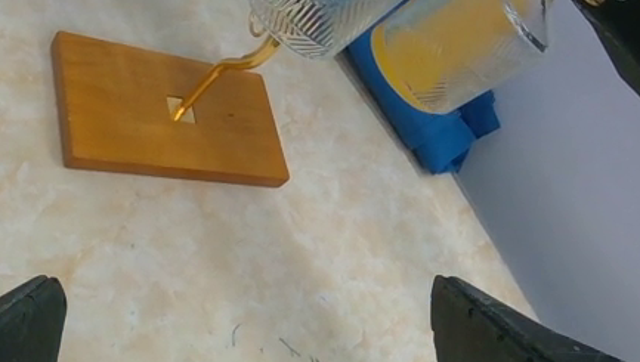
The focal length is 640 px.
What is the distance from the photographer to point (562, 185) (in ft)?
2.77

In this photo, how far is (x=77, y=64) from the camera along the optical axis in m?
0.51

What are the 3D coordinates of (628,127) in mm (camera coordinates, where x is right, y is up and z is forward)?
(354, 61, 786)

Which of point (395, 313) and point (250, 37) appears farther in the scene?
point (250, 37)

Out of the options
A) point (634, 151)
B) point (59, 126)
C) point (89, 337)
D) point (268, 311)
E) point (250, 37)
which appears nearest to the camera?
point (89, 337)

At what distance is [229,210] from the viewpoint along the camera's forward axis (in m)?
0.56

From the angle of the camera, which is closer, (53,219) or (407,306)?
(53,219)

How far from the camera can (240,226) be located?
1.847 feet

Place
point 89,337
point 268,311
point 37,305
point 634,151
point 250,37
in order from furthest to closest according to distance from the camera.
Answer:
point 634,151 > point 250,37 > point 268,311 > point 89,337 > point 37,305

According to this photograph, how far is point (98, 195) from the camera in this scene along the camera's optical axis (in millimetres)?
483

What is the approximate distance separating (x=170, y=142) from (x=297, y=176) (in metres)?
0.15

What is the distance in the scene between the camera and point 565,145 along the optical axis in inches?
32.82

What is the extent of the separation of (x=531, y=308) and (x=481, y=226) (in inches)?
4.68

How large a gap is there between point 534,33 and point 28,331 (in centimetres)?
30.7

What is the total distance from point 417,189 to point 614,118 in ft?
0.81

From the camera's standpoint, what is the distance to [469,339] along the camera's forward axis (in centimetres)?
12.6

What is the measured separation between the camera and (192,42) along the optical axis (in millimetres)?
639

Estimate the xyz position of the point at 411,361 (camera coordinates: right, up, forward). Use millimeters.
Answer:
(86, -174, 623)

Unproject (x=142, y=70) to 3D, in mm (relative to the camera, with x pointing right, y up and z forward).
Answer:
(-156, 97, 549)

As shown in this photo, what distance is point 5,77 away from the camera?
47.8cm

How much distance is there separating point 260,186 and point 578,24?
452 millimetres

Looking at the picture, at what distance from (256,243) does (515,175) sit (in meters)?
0.45

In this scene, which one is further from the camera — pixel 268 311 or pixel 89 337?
pixel 268 311
